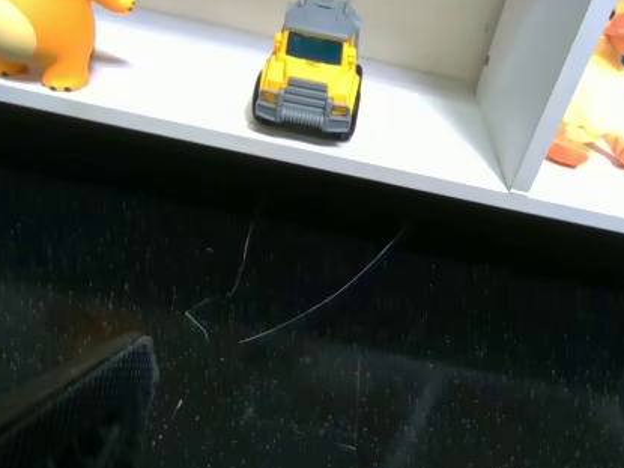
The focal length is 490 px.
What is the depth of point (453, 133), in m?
0.354
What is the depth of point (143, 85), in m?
0.317
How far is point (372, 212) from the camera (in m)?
0.413
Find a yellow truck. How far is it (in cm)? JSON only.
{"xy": [312, 75], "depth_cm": 27.4}
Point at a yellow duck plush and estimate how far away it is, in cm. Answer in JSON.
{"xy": [596, 122], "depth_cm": 35.2}
